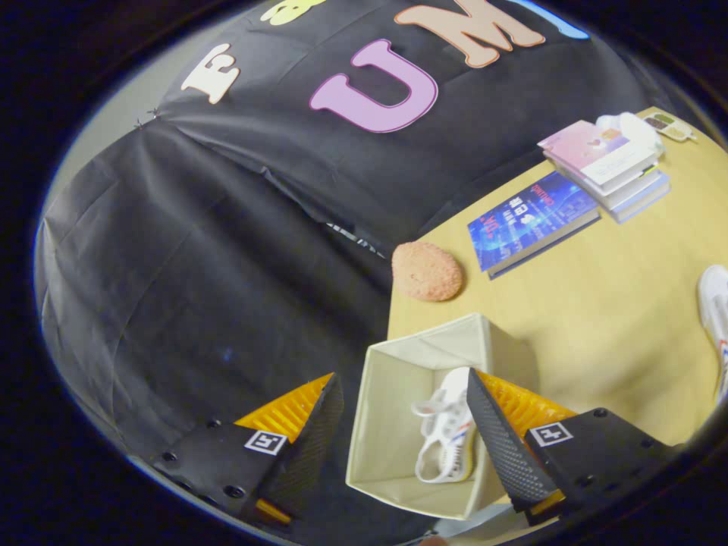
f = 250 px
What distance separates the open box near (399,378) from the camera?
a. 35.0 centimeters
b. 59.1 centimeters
a
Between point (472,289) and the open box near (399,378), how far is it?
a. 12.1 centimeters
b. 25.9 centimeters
b
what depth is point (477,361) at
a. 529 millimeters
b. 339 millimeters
b
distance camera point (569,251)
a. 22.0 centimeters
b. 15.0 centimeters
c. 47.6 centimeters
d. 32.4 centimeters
d
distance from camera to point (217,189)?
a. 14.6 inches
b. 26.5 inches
b
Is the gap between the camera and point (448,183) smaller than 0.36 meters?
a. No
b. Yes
a
